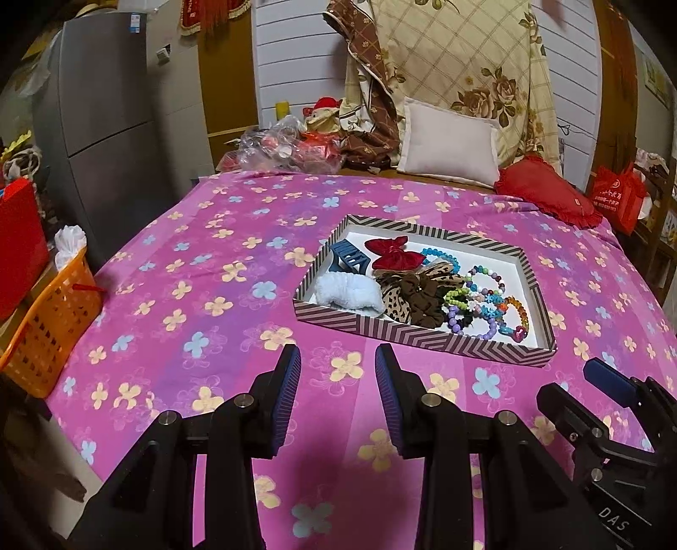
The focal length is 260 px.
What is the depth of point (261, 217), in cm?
55.6
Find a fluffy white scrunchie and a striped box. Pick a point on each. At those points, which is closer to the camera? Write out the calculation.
Fluffy white scrunchie: pixel (349, 292), depth ~ 30.9 cm
Striped box: pixel (416, 338), depth ~ 27.4 cm
Compare the depths: 27.4 < 30.9
Closer: striped box
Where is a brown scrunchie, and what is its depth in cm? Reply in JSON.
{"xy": [420, 298], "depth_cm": 31.2}
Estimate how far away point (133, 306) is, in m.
0.345
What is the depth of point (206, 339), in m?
0.300
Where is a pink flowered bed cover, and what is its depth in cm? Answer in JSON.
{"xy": [190, 296], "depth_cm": 36.3}
